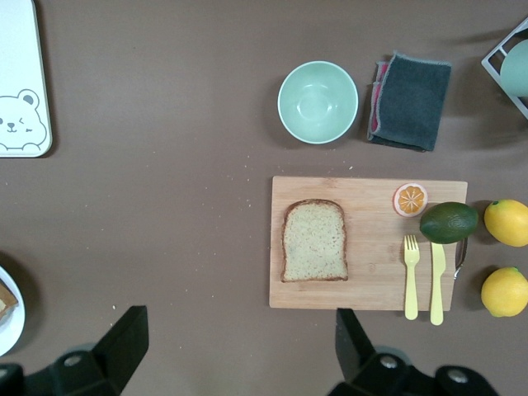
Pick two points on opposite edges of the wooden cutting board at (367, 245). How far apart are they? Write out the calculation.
Real size ≈ 23.6 cm
Edge pixels: (366, 310), (369, 179)
Apparent size = √((369 - 366)² + (310 - 179)²) = 131 px
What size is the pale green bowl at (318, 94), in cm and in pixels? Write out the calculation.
Real size ≈ 12.0 cm
Edge pixels: (317, 61), (317, 143)
Apparent size = 143 - 61 = 82 px
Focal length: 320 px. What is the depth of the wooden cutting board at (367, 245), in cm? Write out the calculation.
Depth = focal length · real size / apparent size = 320 · 23.6 / 131 = 57.6 cm
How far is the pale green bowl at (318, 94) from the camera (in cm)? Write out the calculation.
Depth = focal length · real size / apparent size = 320 · 12.0 / 82 = 46.8 cm
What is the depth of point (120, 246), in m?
0.574
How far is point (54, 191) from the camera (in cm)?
55.8
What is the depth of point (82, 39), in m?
0.514
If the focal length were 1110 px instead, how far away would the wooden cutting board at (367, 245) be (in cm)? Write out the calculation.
Depth = focal length · real size / apparent size = 1110 · 23.6 / 131 = 200.0 cm
